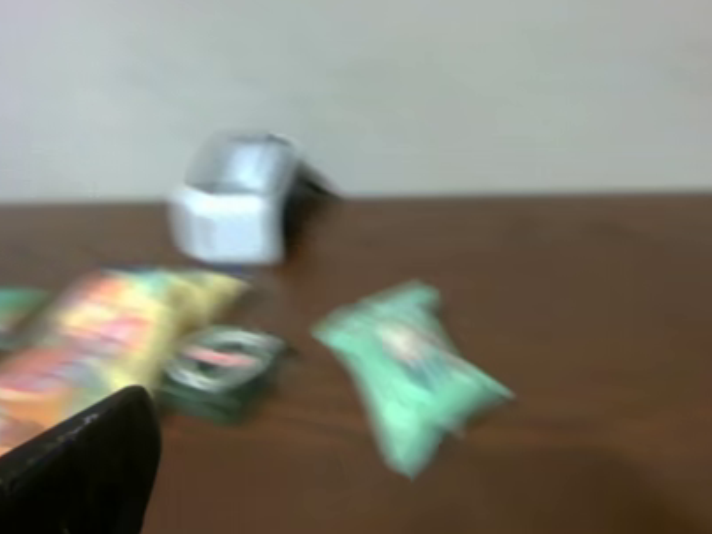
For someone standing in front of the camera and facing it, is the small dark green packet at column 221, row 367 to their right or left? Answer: right
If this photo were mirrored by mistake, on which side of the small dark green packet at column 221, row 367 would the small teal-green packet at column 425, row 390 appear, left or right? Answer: left
